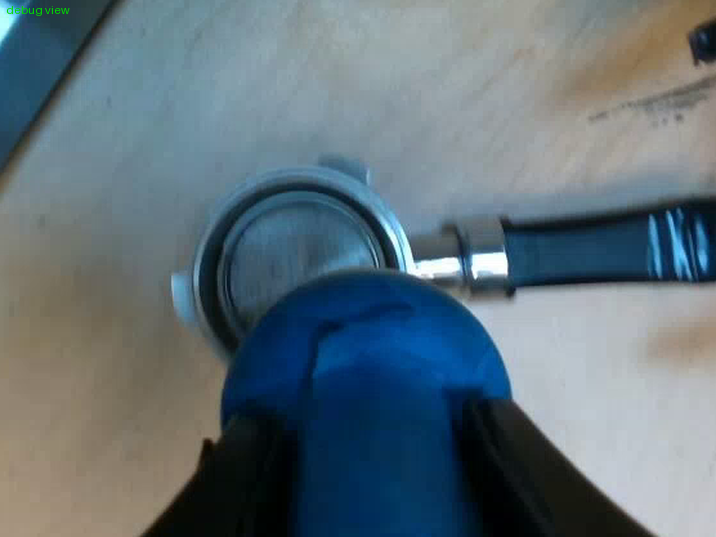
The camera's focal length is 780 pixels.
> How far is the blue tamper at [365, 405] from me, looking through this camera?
~4.0 inches
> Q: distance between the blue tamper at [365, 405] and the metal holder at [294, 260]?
~5.0 inches
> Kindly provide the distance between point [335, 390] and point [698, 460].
~7.7 inches
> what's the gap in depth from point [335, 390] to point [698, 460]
~6.0 inches
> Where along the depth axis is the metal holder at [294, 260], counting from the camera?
~8.9 inches
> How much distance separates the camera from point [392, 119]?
~10.0 inches
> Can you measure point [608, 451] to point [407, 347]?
~6.5 inches
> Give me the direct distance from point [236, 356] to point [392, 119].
~5.7 inches
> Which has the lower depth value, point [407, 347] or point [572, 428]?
Point [407, 347]
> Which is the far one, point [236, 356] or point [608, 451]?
Point [608, 451]
